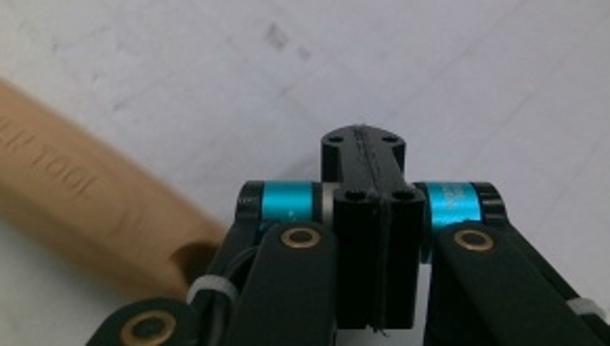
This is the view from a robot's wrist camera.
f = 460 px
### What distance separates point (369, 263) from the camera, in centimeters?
7.4 cm, roughly.

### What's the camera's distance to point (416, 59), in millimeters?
That's 143 mm.

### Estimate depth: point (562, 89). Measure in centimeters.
The camera is 14.8 cm from point (562, 89).

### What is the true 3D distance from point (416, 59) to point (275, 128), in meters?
~0.054 m

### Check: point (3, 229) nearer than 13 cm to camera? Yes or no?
Yes

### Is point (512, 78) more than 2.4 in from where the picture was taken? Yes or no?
Yes

